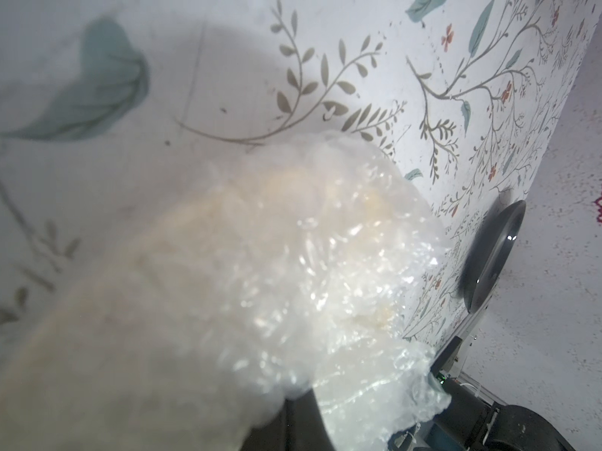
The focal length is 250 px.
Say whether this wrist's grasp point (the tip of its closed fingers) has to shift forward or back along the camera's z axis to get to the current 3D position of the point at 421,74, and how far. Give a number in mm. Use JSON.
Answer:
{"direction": "forward", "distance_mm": 31}

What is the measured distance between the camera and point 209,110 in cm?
6.9

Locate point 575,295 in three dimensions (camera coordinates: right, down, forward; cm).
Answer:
(50.3, 12.0, 47.7)

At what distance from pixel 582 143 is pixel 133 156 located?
0.622m

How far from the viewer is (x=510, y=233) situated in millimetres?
360

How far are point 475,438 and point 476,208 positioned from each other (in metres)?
0.295

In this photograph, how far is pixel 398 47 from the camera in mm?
110

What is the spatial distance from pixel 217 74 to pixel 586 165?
0.608 meters

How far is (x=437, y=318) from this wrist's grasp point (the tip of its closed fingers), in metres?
0.285

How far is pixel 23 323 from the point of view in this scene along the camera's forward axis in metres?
0.059

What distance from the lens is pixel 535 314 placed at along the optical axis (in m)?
0.529

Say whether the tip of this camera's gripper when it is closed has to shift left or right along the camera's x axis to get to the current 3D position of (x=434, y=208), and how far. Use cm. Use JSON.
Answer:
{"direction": "right", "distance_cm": 10.5}

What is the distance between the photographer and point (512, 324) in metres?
0.565

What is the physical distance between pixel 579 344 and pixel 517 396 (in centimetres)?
19.7

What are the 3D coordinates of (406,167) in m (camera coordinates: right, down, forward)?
(0.061, -0.032, 0.149)

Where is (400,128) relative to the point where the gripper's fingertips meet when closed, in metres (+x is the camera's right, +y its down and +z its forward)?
(0.053, -0.097, 0.035)

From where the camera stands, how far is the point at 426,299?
0.265m

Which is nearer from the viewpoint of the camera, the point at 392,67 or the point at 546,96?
the point at 392,67

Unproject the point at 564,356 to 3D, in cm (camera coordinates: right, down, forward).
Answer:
(52.2, 24.3, 51.4)

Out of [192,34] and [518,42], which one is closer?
[192,34]

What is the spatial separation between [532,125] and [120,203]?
0.401m

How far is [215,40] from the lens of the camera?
64 millimetres

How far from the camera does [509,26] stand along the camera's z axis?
171mm

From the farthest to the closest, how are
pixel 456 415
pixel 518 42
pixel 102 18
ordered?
pixel 456 415, pixel 518 42, pixel 102 18

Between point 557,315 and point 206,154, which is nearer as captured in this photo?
point 206,154

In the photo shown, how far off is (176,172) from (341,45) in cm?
7.1

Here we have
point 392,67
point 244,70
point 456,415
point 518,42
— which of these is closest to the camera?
point 244,70
